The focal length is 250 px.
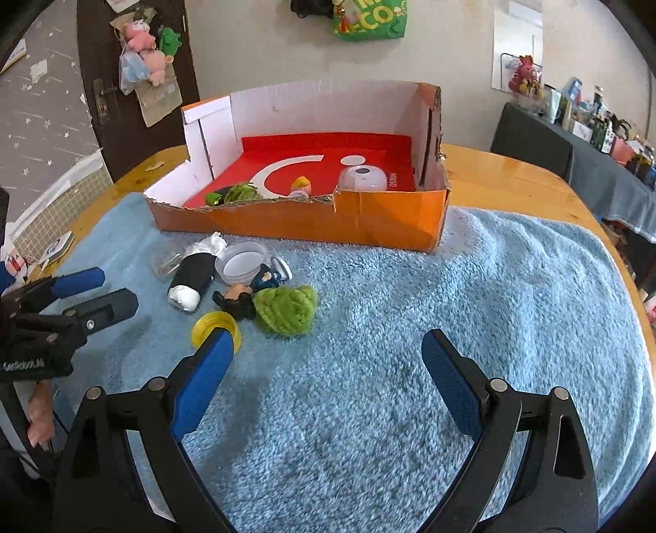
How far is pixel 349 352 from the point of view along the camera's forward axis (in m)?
0.139

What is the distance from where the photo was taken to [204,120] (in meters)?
0.259

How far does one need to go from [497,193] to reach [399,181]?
135 millimetres

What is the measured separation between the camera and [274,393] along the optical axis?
0.399 feet

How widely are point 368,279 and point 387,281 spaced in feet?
0.045

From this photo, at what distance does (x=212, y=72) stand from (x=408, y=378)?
5.514 ft

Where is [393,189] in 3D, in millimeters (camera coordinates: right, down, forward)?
(72, -86, 249)

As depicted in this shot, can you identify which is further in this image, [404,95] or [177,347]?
[404,95]

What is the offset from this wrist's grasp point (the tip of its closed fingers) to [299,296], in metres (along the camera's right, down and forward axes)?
(-0.016, -0.022, 0.014)

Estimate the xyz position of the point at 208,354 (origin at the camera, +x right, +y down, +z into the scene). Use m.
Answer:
(-0.044, 0.032, 0.084)

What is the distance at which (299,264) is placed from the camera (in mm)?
189

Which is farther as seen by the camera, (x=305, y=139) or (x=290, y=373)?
(x=305, y=139)

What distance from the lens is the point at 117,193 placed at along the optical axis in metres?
0.373

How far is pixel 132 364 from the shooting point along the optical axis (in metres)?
0.132

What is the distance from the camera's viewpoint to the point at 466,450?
0.088 meters

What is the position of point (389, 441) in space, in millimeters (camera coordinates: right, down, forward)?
(32, 84, 100)

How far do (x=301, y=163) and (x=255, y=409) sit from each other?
0.286 meters

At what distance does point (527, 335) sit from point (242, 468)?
0.185 metres

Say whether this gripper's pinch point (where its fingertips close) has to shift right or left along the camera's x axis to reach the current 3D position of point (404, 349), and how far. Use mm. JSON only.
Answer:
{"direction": "right", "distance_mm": 45}

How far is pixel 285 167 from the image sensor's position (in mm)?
305

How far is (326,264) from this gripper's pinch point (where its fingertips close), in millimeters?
72

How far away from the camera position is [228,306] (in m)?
0.152

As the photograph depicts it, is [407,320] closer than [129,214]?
Yes

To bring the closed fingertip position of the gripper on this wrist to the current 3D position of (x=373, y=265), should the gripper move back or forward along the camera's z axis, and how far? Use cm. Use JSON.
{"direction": "forward", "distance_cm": 5.3}

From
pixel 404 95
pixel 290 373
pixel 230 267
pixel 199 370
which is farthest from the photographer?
pixel 404 95

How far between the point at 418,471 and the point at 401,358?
6.6 centimetres

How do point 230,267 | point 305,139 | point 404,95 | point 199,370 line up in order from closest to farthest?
point 199,370
point 230,267
point 404,95
point 305,139
